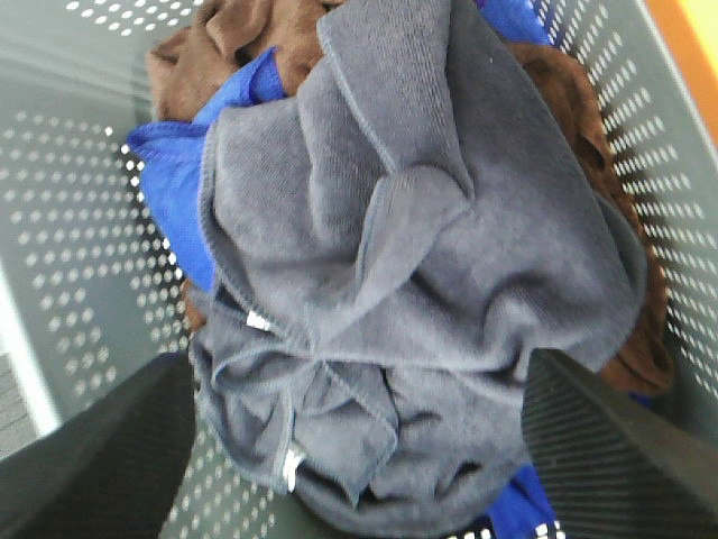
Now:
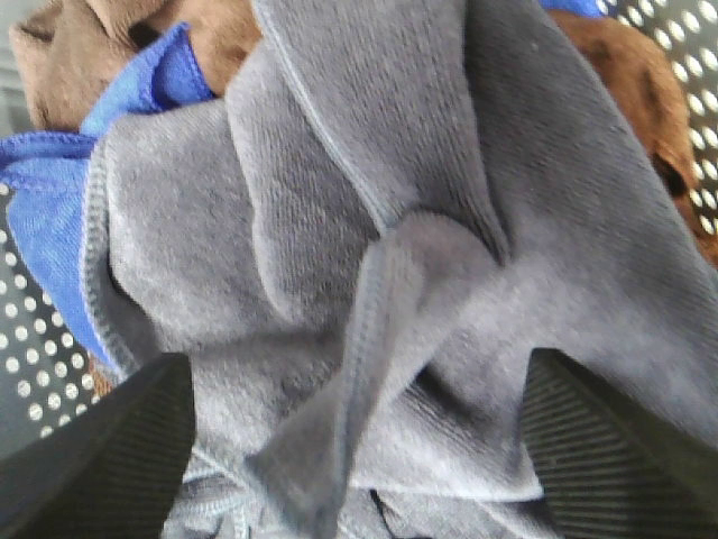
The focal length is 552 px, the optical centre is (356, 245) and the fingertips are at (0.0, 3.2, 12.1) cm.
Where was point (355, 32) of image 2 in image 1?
[380, 50]
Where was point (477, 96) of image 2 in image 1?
[453, 89]
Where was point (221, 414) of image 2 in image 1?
[284, 302]
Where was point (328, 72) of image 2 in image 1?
[362, 75]
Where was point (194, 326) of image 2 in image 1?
[266, 252]
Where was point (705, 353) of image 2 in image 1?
[591, 246]
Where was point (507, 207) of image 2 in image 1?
[472, 160]
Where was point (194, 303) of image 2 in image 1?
[267, 235]
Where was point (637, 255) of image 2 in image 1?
[550, 187]
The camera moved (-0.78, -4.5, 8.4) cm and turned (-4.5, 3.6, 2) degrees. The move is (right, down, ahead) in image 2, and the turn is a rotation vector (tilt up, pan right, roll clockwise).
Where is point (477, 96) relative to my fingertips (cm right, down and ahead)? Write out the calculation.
Same point in image 1: (453, 89)
Lens distortion: small
Corrected for the turn = (453, 89) rotated by (4.5, -3.6, -2) degrees = (413, 40)
Disparity in x = 413 − 477 = -64 px
Pixels from centre = 413 − 356 = 57 px
Depth = (focal length × move right − pixels from centre × move ahead) ÷ disparity = (552 × (-0.78) − 57 × 8.4) ÷ (-64) = (-430.56 − 478.8) ÷ (-64) = -909.36 ÷ (-64) = 14.2 cm
Right of the camera = (x − centre x) × depth ÷ focal length = (477 − 356) × 14.2 ÷ 552 = 3.1 cm
Down from the camera = (y − centre y) × depth ÷ focal length = (96 − 245) × 14.2 ÷ 552 = -3.8 cm
Offset = (right, down, depth) − fingertips = (3.1, -3.8, 14.2) − (0.0, 3.2, 12.1) = (3.1, -7.0, 2.1) cm
Would the fingertips close on that exact spot? no
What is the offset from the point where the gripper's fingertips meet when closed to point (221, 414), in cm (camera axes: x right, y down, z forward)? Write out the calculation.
Same point in image 1: (284, 302)
Lens distortion: small
Corrected for the turn = (284, 302) rotated by (4.5, -3.6, -2) degrees = (250, 262)
Disparity in y = 262 − 414 = -152 px
Pixels from centre = 262 − 245 = 17 px
Depth = (focal length × move down − pixels from centre × move ahead) ÷ disparity = (552 × (-4.5) − 17 × 8.4) ÷ (-152) = (-2484 − 142.8) ÷ (-152) = -2626.8 ÷ (-152) = 17.3 cm
Right of the camera = (x − centre x) × depth ÷ focal length = (221 − 356) × 17.3 ÷ 552 = -4.2 cm
Down from the camera = (y − centre y) × depth ÷ focal length = (414 − 245) × 17.3 ÷ 552 = 5.3 cm
Offset = (right, down, depth) − fingertips = (-4.2, 5.3, 17.3) − (0.0, 3.2, 12.1) = (-4.2, 2.1, 5.2) cm
Would the fingertips close on that exact spot? no
